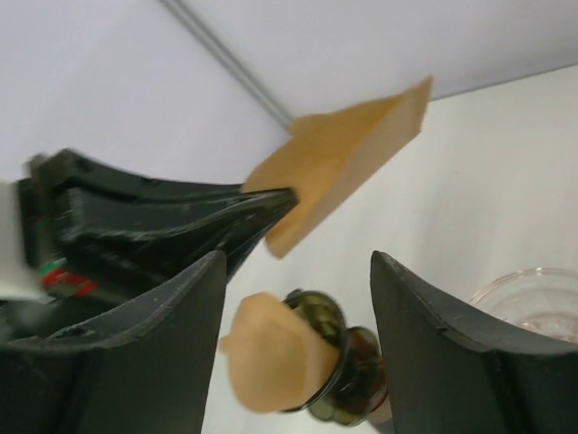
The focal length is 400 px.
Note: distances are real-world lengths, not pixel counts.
Query: How long would a straight line from the spot at pixel (310,176) to the spot at pixel (60,318) be? Tell me briefly.
Result: Best guess: 132 millimeters.
Query: How long would a straight line from the spot at pixel (191,41) to the spot at pixel (453,152) be? Tell me briefly.
Result: Best guess: 583 millimeters.
Query: How long would a straight line from the spot at pixel (516,248) to the spot at pixel (284,366) be? Tell me briefly.
Result: Best guess: 341 millimeters.
Query: How far into the scene is the spot at pixel (310,176), counting from the camera? Answer in a sentence.
Result: It's 210 millimeters away.
Query: Relative to the camera, is the spot at pixel (516,248) farther off than the spot at pixel (284,366)? Reply YES or NO.
Result: YES
Query: Looking at this photo, what's the depth of the spot at pixel (60,318)? Tell me briefly.
Result: About 167 millimeters.
Query: What distance is the spot at pixel (191,41) from the camera at? Tell me briefly.
Result: About 841 millimeters from the camera.
